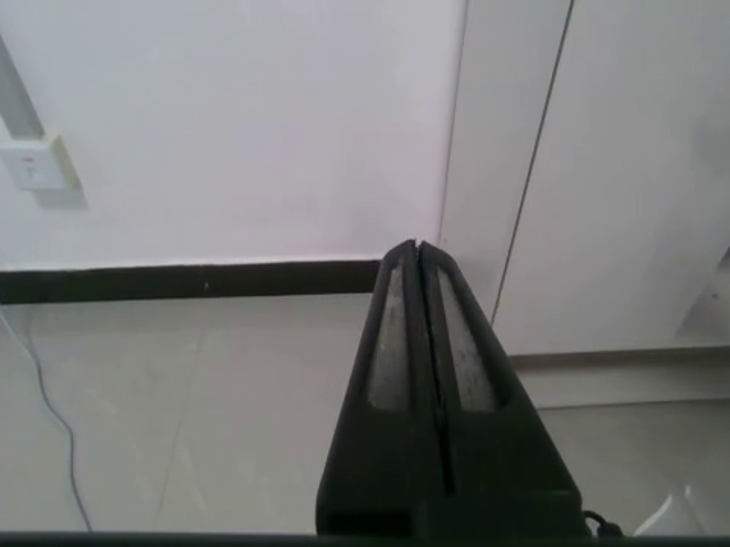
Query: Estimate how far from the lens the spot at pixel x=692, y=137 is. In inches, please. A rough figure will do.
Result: Approximately 16 in.
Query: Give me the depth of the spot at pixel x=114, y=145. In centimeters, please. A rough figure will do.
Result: Approximately 65 cm.
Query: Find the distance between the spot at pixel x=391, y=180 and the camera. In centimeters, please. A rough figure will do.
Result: It's about 71 cm away.
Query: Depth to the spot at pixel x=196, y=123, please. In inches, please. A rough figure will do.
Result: 25 in.
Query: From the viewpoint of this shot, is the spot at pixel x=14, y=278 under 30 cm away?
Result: No.
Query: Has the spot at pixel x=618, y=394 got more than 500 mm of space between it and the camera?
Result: Yes.
